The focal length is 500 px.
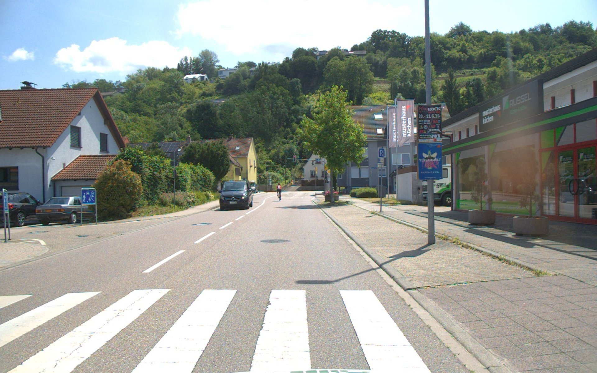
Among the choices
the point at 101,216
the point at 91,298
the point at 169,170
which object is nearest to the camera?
the point at 91,298

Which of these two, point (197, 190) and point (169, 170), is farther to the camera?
point (197, 190)

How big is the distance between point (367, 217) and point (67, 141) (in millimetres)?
20500

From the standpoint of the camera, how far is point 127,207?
87.1 ft

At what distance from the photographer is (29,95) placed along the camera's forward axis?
1358 inches

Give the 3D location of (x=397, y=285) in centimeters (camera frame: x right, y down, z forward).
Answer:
(147, 152, 784)

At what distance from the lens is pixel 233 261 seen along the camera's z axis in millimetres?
10079

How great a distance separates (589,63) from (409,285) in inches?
351

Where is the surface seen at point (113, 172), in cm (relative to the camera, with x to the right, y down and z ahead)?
(-968, -54, 2553)

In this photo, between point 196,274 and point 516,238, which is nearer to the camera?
point 196,274

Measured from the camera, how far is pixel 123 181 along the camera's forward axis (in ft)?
84.9

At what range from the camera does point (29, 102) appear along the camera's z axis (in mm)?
33731

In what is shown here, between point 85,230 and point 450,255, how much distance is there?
1500cm

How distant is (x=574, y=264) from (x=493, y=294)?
2.47 m

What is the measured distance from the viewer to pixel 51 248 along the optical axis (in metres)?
13.5

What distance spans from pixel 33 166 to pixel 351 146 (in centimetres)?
2077

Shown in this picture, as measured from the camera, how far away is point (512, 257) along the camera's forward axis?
9116 millimetres

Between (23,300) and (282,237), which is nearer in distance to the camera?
(23,300)

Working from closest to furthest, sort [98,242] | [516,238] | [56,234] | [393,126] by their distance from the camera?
[516,238]
[98,242]
[56,234]
[393,126]

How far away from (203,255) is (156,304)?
460 cm

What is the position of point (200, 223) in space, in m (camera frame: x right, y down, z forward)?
(-4.19, 1.57, 20.43)

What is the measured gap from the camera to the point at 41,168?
29411mm

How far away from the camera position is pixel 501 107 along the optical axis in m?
14.7
